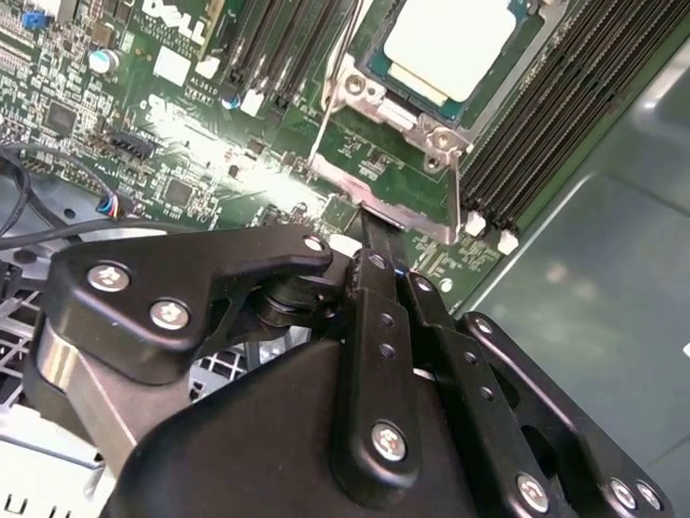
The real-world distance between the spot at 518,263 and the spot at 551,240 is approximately two centimetres.
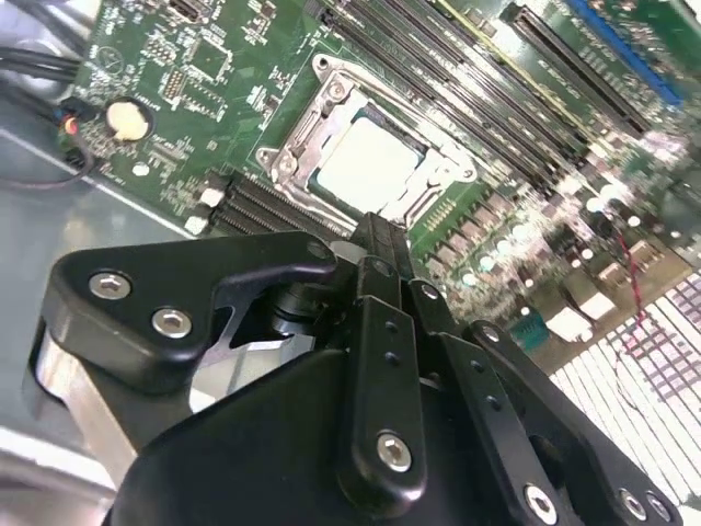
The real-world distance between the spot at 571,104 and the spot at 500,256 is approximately nine centimetres.
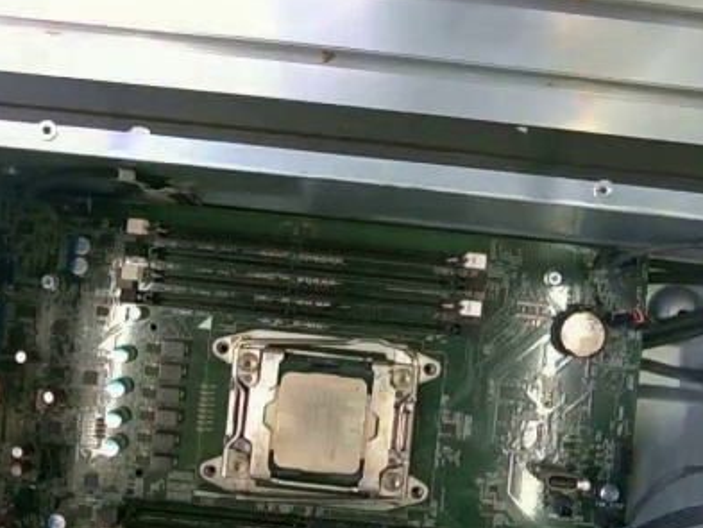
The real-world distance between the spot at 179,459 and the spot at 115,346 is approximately six centimetres.
